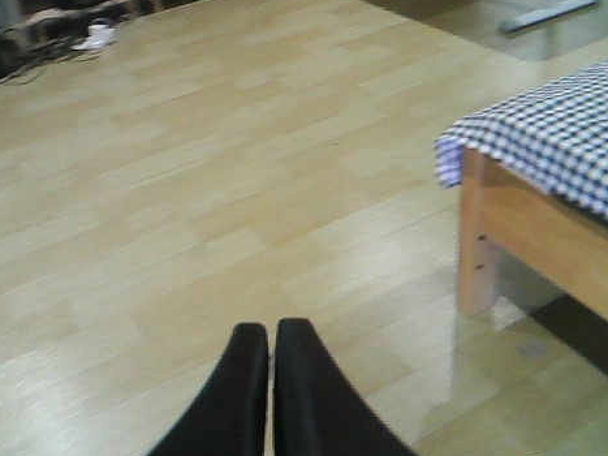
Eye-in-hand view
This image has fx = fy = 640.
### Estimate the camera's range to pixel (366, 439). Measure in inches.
Looks like 3.2 in.

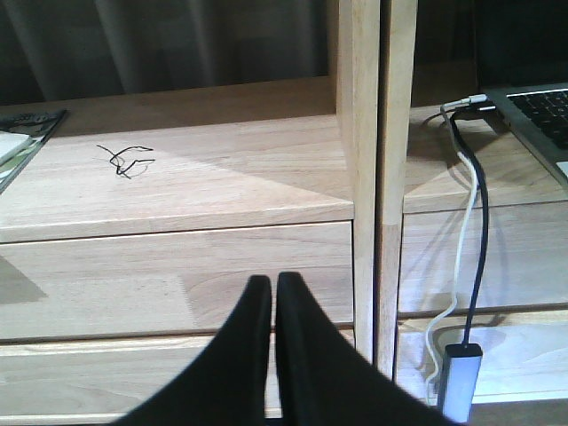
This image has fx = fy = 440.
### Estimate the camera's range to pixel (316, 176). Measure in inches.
Looks like 16.1 in.

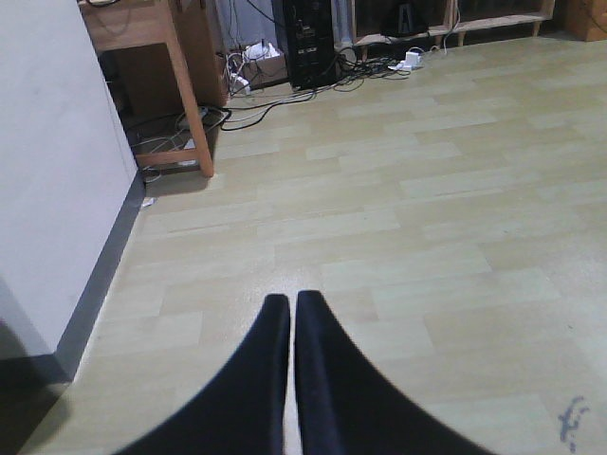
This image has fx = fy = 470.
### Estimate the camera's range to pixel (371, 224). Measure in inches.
Looks like 61.6 in.

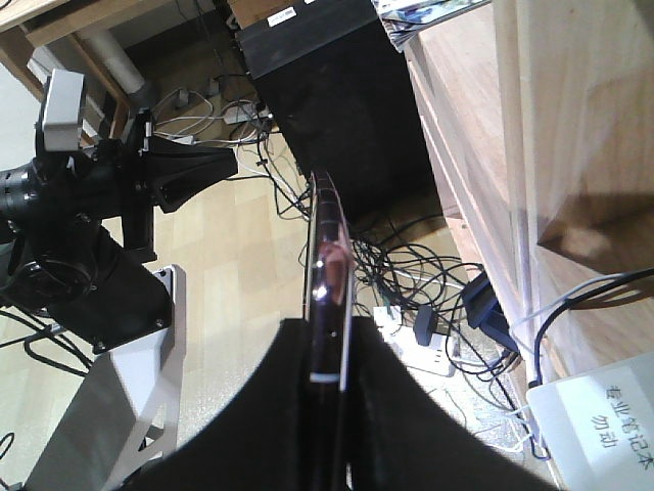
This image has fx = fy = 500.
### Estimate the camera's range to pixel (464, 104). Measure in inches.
Looks like 22.8 in.

